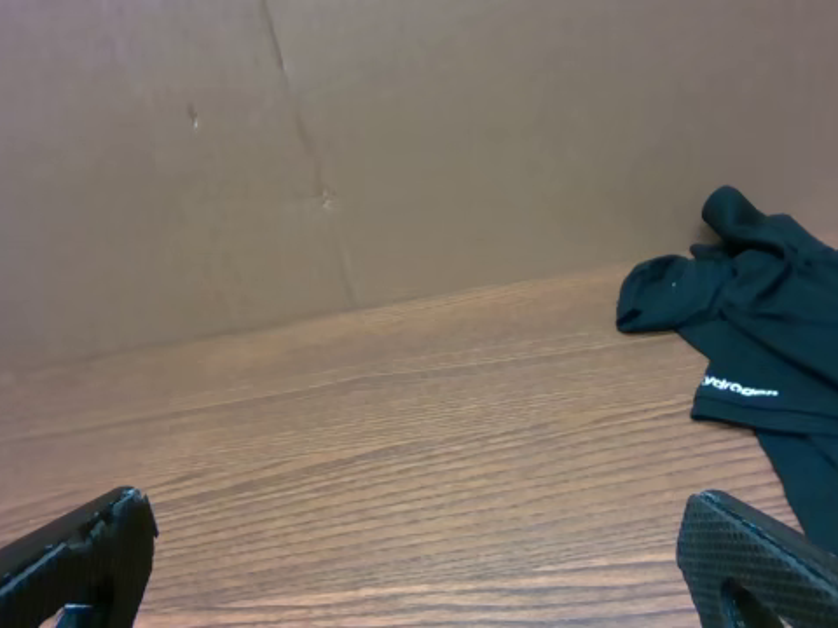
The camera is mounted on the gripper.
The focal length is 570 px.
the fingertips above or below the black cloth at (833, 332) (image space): Below.
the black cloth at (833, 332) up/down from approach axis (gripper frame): Down 3.9 inches.
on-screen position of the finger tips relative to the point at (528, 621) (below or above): Above.
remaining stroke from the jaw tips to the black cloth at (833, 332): 10.6 inches.
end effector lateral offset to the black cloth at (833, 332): Right 11.1 inches.
